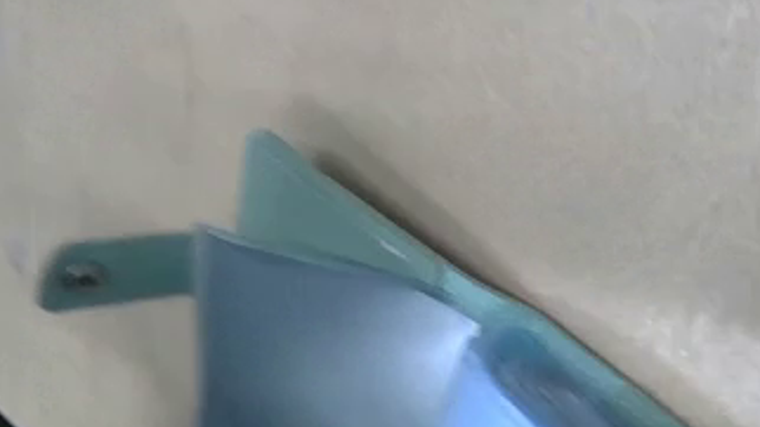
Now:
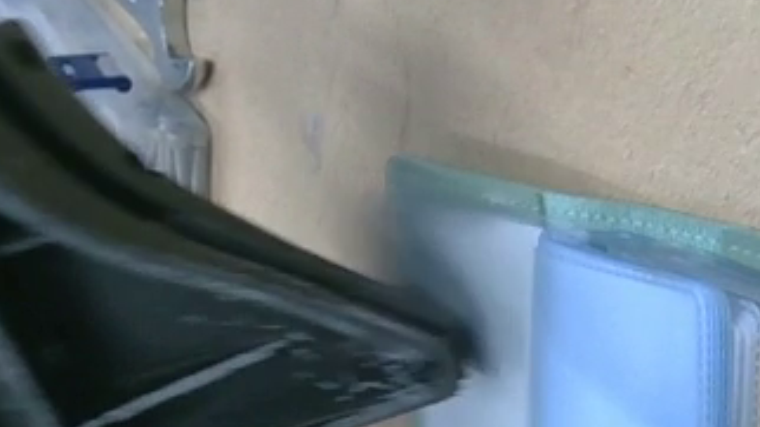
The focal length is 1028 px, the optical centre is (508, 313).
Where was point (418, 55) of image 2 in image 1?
[91, 179]
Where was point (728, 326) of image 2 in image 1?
moved
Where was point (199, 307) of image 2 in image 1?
out of view
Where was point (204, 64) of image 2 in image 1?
out of view
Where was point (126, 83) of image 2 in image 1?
out of view
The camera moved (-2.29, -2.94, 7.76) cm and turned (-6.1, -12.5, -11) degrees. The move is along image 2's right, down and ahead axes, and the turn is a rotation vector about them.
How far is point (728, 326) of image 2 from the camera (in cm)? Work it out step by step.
Match in image 1: it moved, so can't triangulate
Depth ≈ 14.8 cm
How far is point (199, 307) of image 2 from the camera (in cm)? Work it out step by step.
Match in image 1: out of view, so can't triangulate
Depth ≈ 20.6 cm
